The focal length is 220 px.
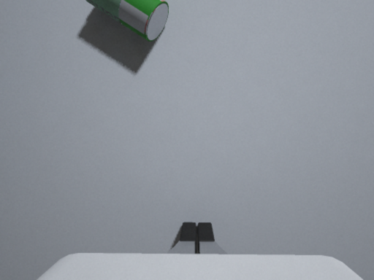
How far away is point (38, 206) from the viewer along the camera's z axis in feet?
0.513

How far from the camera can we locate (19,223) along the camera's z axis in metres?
0.157

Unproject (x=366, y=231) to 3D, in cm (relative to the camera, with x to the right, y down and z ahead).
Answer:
(12.0, 6.2, 14.5)

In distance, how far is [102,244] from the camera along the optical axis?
0.154 meters

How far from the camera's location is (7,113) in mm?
158

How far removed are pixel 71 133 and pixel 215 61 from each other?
11.5 centimetres

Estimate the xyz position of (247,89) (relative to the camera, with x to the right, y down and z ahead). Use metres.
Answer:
(0.042, -0.035, 0.150)

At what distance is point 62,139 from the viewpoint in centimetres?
15.6

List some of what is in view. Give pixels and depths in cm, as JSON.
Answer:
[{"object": "battery", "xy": [137, 14], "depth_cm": 12.9}]

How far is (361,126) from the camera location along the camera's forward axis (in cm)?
14.6

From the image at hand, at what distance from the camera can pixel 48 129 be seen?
156mm

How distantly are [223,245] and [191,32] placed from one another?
5.93 inches

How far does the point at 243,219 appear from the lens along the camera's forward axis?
149 mm
